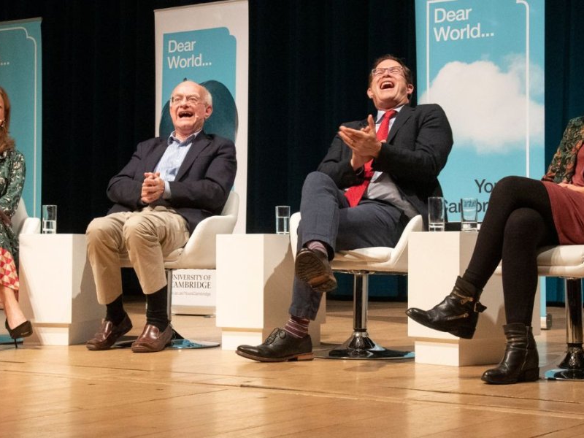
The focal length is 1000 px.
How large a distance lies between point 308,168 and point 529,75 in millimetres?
2490

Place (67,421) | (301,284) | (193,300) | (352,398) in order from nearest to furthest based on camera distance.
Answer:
1. (67,421)
2. (352,398)
3. (301,284)
4. (193,300)

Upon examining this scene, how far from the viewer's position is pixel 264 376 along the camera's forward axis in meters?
3.02

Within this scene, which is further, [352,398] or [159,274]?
[159,274]

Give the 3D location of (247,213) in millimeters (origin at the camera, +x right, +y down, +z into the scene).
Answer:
(-333, -41, 7525)

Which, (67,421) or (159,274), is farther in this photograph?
(159,274)

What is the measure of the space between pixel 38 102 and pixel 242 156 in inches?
67.1

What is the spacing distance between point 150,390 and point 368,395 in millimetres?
583

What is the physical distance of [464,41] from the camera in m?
5.33

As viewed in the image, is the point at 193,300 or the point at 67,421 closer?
the point at 67,421

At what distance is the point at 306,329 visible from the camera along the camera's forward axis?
3.46 meters

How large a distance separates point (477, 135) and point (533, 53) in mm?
505

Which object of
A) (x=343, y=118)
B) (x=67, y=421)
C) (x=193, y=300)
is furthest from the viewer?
(x=343, y=118)

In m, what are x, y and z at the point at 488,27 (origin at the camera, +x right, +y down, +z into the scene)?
(1.03, -1.01, 5.28)

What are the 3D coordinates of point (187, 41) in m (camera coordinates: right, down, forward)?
(-0.66, -1.11, 6.28)

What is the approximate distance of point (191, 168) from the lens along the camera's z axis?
412cm

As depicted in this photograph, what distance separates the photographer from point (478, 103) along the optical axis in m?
5.31

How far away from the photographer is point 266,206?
7.54 m

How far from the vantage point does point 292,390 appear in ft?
8.84

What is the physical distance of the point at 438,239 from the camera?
132 inches

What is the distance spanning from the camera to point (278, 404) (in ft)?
7.98

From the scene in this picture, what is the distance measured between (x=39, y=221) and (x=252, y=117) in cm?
352

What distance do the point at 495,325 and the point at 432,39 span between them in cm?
237
